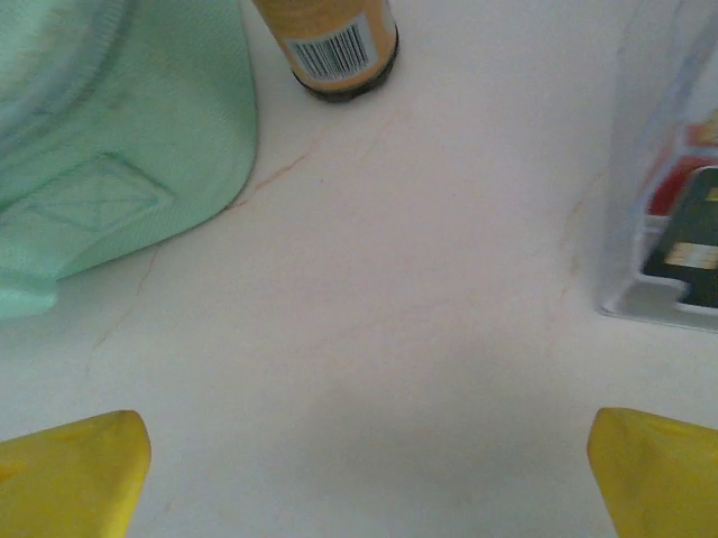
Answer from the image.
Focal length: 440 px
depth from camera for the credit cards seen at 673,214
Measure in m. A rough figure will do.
Approx. 0.11 metres.
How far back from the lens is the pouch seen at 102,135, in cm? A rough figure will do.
Approx. 12 centimetres.
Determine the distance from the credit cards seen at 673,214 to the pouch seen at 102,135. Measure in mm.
Approx. 154 millimetres.
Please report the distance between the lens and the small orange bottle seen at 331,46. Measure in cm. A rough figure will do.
Approx. 14 centimetres.
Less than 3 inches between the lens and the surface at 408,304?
No.
